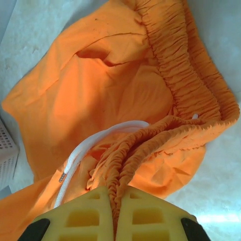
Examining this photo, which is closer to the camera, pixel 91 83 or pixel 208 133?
pixel 208 133

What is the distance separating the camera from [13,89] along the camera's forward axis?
0.453 metres

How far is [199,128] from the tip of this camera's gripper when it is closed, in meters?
0.084

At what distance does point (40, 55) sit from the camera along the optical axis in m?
0.390

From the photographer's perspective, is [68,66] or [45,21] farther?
[45,21]

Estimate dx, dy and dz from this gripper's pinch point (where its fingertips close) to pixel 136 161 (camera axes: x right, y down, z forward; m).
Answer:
(0.012, -0.016, 0.004)

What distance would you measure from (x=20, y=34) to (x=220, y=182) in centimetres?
46.5

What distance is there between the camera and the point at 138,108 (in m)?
0.238

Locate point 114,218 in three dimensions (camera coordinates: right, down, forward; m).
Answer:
(-0.002, 0.033, 0.065)

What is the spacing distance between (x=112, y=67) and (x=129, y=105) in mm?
52

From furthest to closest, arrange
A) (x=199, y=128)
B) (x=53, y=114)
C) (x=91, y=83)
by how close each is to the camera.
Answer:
(x=53, y=114), (x=91, y=83), (x=199, y=128)

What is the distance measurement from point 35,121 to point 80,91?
0.636ft

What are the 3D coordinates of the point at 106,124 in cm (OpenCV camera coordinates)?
(-2.1, 0.5, 28.3)

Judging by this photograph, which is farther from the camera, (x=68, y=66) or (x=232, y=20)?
(x=68, y=66)

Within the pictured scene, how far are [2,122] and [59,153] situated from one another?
1.077 ft

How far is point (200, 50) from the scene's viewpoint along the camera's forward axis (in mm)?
197

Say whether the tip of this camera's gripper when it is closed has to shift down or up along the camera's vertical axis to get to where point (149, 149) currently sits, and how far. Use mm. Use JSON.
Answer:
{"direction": "up", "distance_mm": 21}

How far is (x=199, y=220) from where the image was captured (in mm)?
240

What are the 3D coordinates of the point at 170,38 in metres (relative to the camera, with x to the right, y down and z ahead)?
(0.050, -0.081, 0.199)

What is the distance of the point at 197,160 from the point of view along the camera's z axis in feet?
0.667

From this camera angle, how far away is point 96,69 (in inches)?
10.44

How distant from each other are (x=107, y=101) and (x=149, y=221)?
0.698 ft

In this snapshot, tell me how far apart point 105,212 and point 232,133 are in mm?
175

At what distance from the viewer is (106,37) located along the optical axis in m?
0.237

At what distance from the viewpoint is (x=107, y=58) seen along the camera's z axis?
0.248 meters

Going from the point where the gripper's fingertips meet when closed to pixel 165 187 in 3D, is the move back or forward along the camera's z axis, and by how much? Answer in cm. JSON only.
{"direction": "forward", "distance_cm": 11.5}

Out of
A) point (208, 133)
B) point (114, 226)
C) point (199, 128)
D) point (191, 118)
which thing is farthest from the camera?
point (191, 118)
